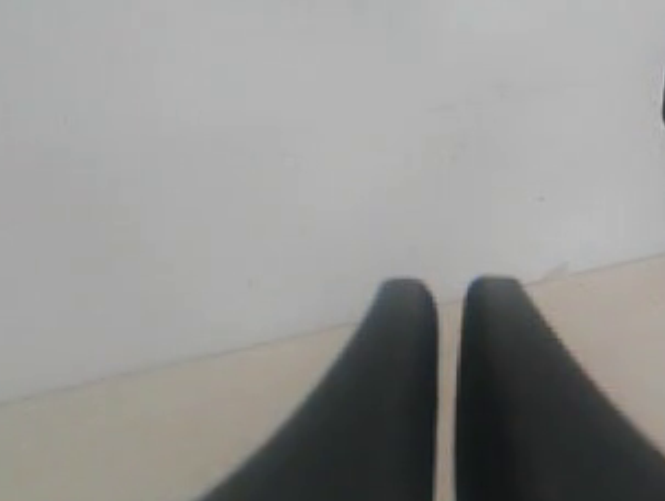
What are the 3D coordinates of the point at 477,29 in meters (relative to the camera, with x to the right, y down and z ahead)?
(0.094, -0.144, 0.691)

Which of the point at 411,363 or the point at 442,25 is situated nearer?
the point at 411,363

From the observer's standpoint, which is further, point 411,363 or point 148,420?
point 148,420

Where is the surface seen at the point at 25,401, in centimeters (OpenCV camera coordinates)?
(-19.7, 9.5, 74.9)

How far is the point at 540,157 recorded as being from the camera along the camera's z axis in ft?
2.471

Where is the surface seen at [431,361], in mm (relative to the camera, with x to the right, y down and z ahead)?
(9, 10, 99)

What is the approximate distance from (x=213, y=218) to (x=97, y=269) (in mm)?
76

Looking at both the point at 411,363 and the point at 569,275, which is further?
the point at 569,275

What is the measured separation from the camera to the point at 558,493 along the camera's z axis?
0.244 ft

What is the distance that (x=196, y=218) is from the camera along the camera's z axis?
701 millimetres

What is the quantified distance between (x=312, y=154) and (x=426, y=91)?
86 mm

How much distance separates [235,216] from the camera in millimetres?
708

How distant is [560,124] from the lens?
0.745 meters

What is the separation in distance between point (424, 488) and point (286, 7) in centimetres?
59.0

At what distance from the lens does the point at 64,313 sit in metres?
0.707

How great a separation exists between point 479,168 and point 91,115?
0.260 metres

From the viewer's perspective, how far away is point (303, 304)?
0.753 metres

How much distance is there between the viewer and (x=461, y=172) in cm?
74.0

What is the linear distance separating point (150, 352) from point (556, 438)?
670 millimetres

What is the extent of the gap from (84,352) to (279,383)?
125 mm

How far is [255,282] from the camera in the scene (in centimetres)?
73.4
